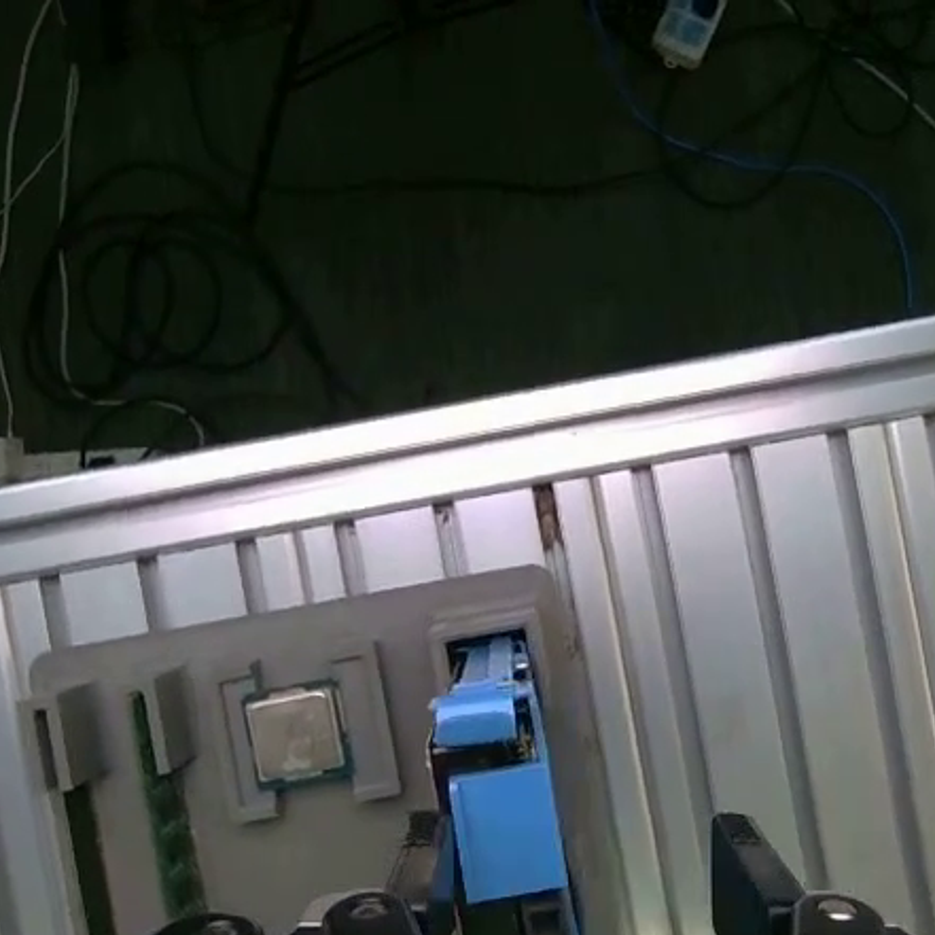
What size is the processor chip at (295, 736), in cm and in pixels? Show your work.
Actual size: about 3.4 cm
Edge pixels: (288, 690), (303, 780)
Apparent size = sqrt((303 - 288)^2 + (780 - 690)^2) = 91 px
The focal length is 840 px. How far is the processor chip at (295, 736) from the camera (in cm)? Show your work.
Distance = focal length * actual size / apparent size = 840 * 3.4 / 91 = 31.4 cm
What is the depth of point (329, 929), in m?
0.107
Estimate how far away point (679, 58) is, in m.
1.161
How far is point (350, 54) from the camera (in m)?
1.161
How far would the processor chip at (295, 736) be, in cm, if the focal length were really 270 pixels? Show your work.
Distance = focal length * actual size / apparent size = 270 * 3.4 / 91 = 10.1 cm
